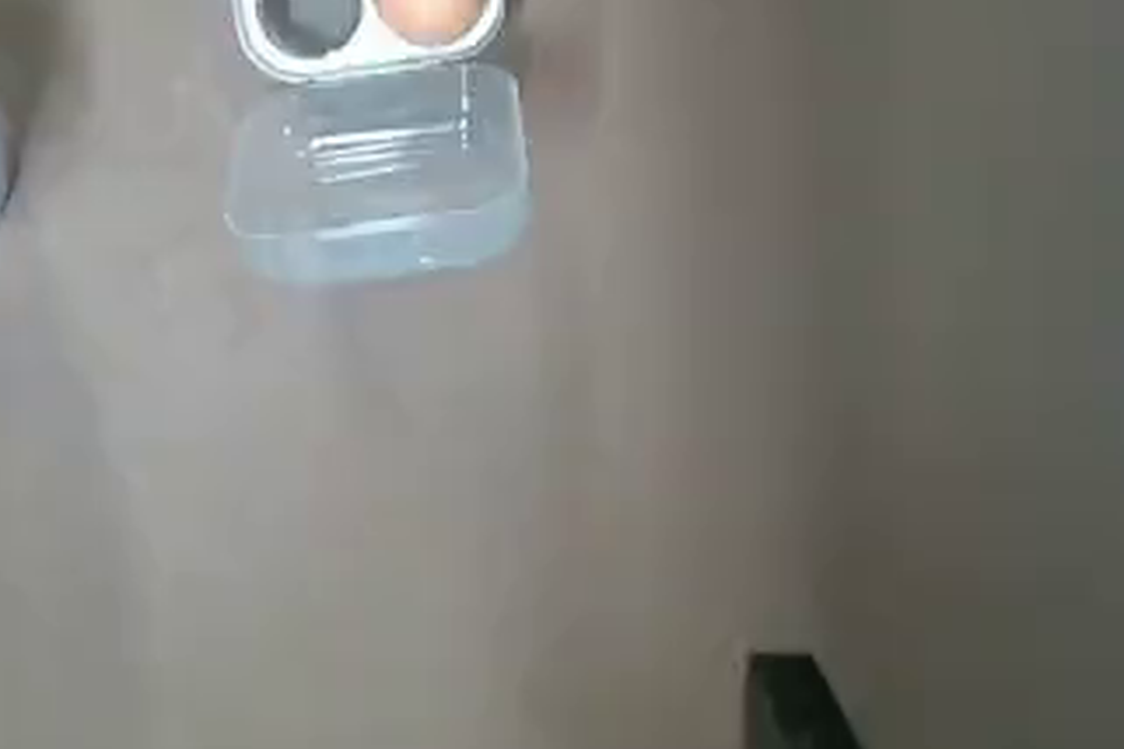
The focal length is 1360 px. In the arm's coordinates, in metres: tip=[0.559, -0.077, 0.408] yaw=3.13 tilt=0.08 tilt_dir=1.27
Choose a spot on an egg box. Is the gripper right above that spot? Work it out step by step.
Egg box: pixel (386, 169)
Spot straight below the gripper: (436, 211)
Gap right in the picture ≈ -0.022 m
Gap up in the picture ≈ -0.001 m
Picture right, in the arm's axes = (cos(yaw), sin(yaw)) = (cos(3.13), sin(3.13)) = (-1.000, 0.012)
Picture up, in the arm's axes = (-sin(yaw), cos(yaw)) = (-0.012, -1.000)
Move = gap right × picture right + gap up × picture up = -0.022 × (-1.000, 0.012) + (-0.001) × (-0.012, -1.000) = (0.022, 0.001) m
Target = tip + move = (0.559, -0.077) + (0.022, 0.001) = (0.581, -0.076) m
Distance to move = √(0.022² + 0.001²) = 0.022 m
Lined up (within 0.02 m)? 0.022 ≥ 0.02, so no
